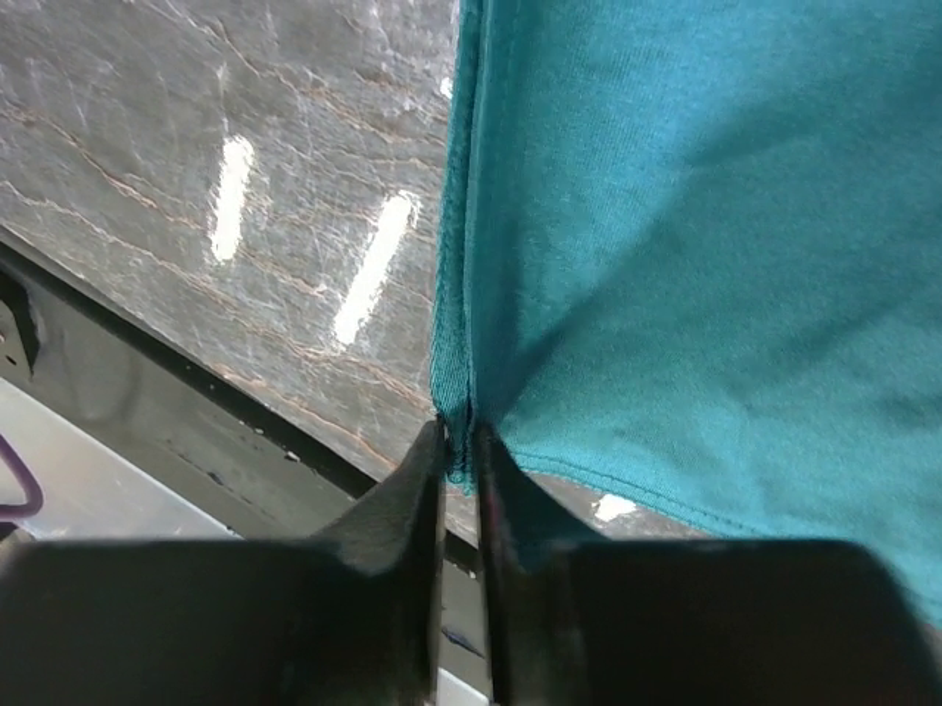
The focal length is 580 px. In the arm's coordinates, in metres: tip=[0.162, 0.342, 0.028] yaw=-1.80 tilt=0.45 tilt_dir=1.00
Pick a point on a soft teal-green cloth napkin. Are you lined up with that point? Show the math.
Soft teal-green cloth napkin: pixel (688, 300)
Going straight down, the gripper lands at: (465, 427)
Offset right in the picture ~ 0.044 m
Offset up in the picture ~ 0.037 m
Picture right, in the arm's axes = (cos(yaw), sin(yaw)) = (cos(-1.80), sin(-1.80)) = (-0.227, -0.974)
Picture up, in the arm's axes = (-sin(yaw), cos(yaw)) = (0.974, -0.227)
Move = offset right * picture right + offset up * picture up = 0.044 * (-0.227, -0.974) + 0.037 * (0.974, -0.227) = (0.026, -0.051) m
Target = tip + move = (0.162, 0.342) + (0.026, -0.051) = (0.188, 0.291) m
Distance to move = sqrt(0.026**2 + (-0.051)**2) = 0.057 m
Lined up (within 0.02 m)? 0.057 >= 0.02, so no
